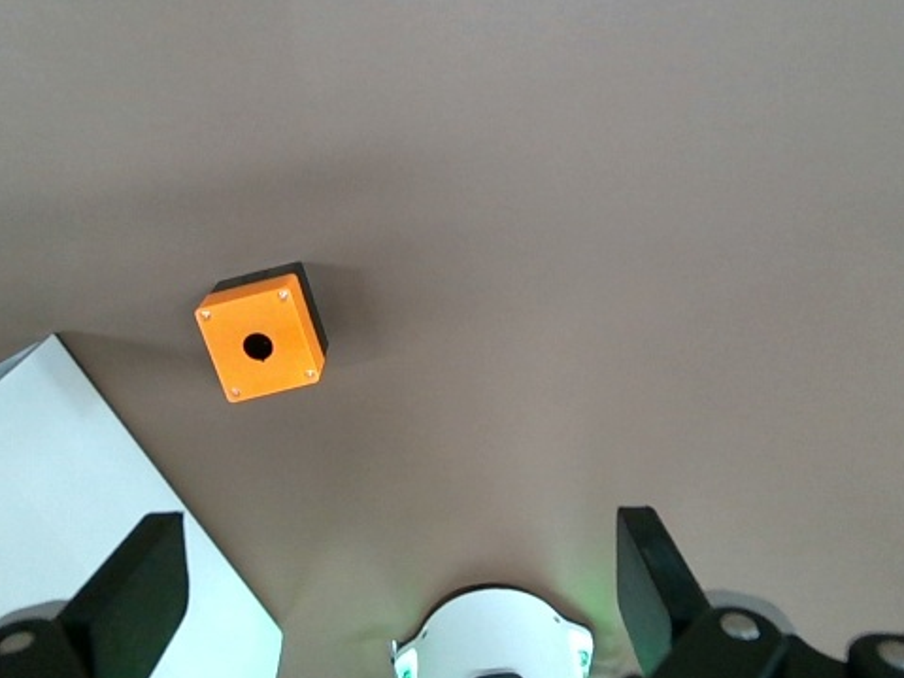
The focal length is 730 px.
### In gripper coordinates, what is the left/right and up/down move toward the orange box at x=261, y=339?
12.4cm to the left, 4.4cm down

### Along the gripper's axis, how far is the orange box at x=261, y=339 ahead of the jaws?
37.0cm

